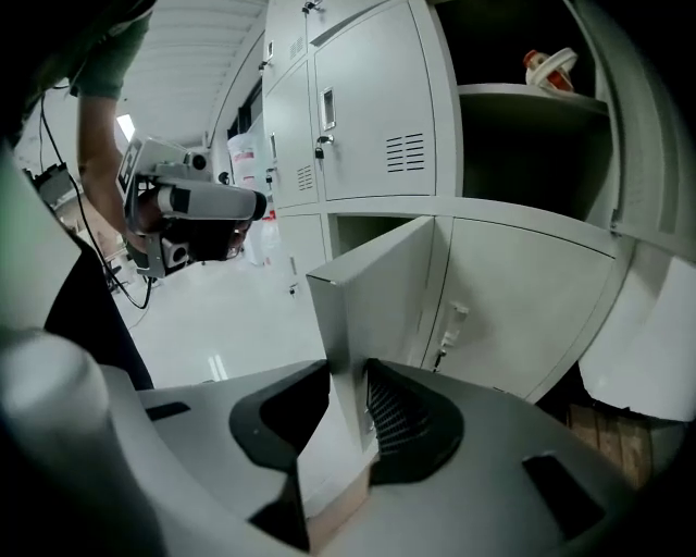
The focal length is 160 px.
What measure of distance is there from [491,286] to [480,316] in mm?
56

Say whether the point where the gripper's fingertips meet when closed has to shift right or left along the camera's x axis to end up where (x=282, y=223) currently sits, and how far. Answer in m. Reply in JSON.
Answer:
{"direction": "left", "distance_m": 0.251}

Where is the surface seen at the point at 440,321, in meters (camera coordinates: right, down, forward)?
(0.179, 0.083, 0.288)

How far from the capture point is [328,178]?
35.8 centimetres

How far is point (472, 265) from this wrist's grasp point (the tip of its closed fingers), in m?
0.24

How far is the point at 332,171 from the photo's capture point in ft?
1.12

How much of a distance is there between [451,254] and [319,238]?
35.1 cm

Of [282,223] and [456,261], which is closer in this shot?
[456,261]

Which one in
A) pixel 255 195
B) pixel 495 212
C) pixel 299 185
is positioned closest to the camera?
pixel 255 195

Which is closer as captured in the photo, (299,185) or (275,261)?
(299,185)

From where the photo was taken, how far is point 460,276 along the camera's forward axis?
0.24m

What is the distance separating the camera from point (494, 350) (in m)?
0.23

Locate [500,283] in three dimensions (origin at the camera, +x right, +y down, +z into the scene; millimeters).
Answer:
(234, 8, 199)

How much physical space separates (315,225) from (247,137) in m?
1.62

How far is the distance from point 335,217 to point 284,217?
0.26 metres

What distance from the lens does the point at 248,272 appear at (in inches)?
58.67

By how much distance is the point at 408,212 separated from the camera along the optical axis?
0.27 m

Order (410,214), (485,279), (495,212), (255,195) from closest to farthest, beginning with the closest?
(255,195), (495,212), (485,279), (410,214)

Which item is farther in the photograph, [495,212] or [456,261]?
[456,261]

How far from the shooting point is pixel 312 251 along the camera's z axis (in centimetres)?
52.1

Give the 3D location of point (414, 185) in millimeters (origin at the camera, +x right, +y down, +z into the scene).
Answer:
(110, -154, 240)

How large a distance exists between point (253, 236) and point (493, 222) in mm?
1757

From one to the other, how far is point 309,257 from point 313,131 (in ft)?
1.22

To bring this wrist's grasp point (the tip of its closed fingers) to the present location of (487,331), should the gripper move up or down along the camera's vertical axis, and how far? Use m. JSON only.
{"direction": "down", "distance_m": 0.039}

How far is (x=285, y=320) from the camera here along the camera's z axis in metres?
0.83

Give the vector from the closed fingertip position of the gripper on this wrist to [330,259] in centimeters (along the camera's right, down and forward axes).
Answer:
(-4.6, -10.8, 36.6)

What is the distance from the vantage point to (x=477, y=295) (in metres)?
0.23
